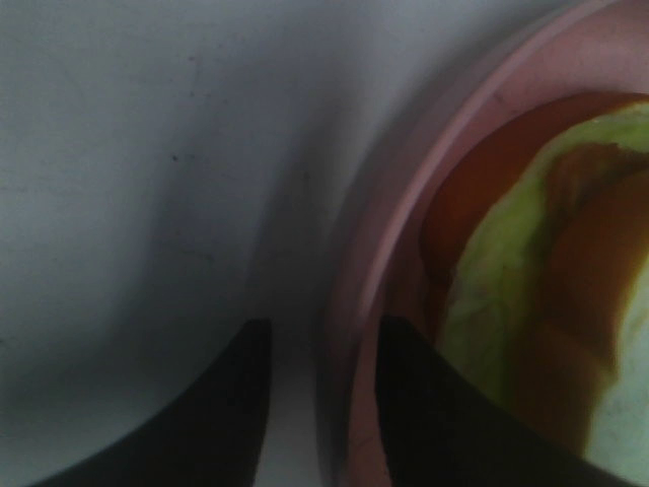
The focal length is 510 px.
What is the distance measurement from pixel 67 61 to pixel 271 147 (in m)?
0.05

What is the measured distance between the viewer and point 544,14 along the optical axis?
0.16m

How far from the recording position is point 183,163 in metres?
0.12

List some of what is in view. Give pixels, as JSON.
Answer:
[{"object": "pink plate", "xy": [381, 273]}]

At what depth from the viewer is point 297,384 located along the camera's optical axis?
0.14 meters

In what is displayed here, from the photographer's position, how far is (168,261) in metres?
0.12

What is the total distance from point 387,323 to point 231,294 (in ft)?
0.13

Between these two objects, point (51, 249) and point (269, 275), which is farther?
point (269, 275)

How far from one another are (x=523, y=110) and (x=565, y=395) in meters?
0.07

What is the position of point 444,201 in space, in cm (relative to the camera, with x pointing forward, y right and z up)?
(12.7, 3.0, 0.6)

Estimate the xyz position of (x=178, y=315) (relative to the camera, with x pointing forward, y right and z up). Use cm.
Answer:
(12.2, -3.5, -2.2)

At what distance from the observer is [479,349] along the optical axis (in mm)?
124

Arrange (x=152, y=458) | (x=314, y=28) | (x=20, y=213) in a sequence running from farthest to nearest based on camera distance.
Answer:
1. (x=314, y=28)
2. (x=20, y=213)
3. (x=152, y=458)

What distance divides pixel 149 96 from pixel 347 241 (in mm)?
61

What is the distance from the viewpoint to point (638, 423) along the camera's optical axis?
0.12 meters

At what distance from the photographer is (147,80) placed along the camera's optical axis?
0.360 ft

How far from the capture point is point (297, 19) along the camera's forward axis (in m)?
0.12

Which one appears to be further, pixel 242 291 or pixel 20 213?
pixel 242 291
